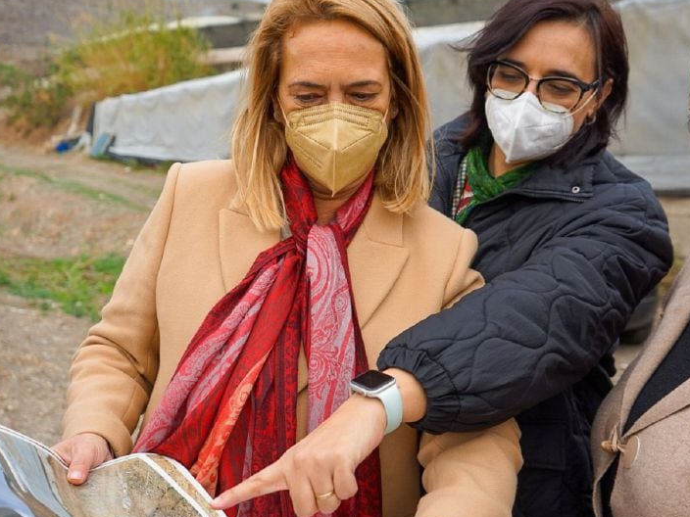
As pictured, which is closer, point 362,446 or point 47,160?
point 362,446

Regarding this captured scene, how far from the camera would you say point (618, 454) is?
5.80 feet

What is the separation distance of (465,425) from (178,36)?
66.1 ft

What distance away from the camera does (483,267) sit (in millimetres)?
1907

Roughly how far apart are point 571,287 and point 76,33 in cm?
2329

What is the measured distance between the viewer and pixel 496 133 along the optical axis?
80.2 inches

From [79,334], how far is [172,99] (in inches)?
436

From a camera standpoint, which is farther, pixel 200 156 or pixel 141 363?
pixel 200 156

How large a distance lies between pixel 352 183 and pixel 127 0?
2209 cm

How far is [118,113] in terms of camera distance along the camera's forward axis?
1958 cm

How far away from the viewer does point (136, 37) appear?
68.6ft

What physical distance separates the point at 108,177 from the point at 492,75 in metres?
15.0

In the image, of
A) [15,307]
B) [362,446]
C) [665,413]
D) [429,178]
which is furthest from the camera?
[15,307]

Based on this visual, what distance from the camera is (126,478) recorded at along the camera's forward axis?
143 centimetres

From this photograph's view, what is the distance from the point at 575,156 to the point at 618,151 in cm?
600

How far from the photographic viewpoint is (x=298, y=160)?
1743mm

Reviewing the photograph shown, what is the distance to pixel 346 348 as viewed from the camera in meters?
1.64

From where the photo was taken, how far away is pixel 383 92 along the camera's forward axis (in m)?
1.69

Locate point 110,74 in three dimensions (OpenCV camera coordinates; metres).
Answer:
(-5.59, -4.38, 21.85)

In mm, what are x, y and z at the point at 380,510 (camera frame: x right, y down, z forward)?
(65, 457, 1646)

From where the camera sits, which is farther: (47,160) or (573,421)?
(47,160)

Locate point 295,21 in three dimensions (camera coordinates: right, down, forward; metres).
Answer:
(-0.09, -0.44, 1.67)

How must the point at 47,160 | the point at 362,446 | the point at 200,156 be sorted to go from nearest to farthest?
1. the point at 362,446
2. the point at 200,156
3. the point at 47,160
